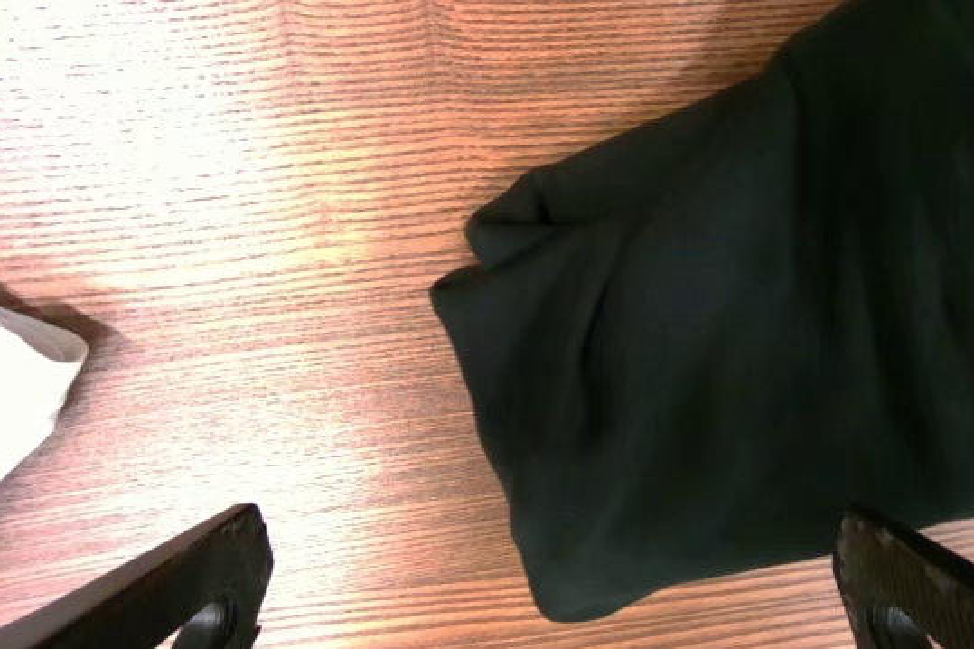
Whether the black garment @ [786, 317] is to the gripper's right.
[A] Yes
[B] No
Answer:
[A] Yes
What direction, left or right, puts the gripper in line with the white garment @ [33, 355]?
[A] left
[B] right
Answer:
[A] left
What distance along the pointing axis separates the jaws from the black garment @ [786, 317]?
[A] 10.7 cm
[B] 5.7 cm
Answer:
[A] 10.7 cm
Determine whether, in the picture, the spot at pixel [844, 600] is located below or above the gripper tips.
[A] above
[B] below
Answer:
[B] below
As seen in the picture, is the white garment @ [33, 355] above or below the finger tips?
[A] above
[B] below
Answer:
[A] above
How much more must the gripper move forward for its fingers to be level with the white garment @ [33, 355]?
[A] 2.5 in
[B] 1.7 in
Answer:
[A] 2.5 in
